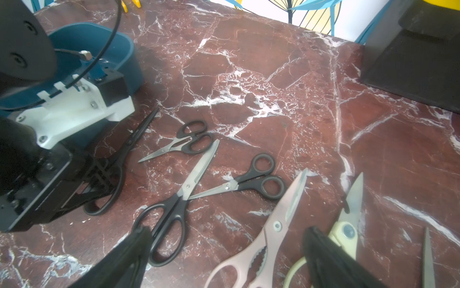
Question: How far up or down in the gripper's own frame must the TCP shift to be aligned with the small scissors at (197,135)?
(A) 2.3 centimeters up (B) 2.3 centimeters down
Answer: B

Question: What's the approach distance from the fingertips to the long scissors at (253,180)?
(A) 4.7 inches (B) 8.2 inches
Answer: A

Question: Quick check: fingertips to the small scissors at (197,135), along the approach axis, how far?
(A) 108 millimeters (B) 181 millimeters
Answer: B

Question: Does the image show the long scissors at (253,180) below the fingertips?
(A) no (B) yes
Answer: A

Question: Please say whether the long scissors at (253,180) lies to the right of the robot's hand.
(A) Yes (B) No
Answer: A

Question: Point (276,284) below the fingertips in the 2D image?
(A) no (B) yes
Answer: B

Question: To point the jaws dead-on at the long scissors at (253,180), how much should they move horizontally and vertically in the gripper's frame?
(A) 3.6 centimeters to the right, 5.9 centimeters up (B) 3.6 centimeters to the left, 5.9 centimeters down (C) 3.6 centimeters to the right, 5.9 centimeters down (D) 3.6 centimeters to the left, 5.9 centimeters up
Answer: C

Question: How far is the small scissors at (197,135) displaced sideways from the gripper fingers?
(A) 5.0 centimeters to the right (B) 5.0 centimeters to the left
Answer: B

